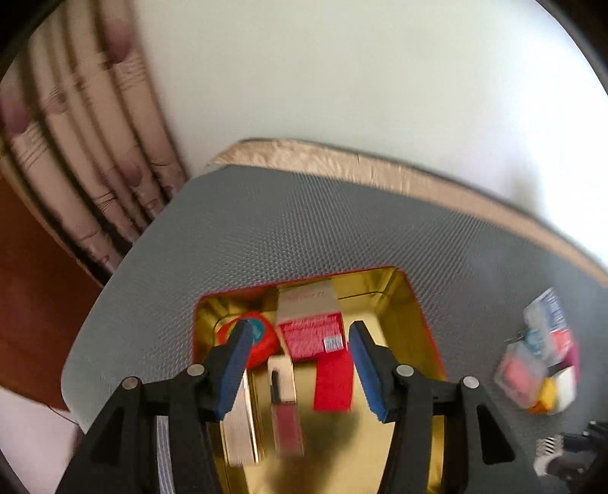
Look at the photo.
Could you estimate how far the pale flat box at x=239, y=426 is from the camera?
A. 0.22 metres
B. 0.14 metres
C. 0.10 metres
B
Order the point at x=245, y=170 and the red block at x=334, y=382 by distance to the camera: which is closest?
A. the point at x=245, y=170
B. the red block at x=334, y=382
B
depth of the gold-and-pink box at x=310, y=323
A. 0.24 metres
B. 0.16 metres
B
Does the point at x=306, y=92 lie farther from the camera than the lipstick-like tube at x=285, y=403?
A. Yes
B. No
A
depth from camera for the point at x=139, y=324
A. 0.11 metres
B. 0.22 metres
B
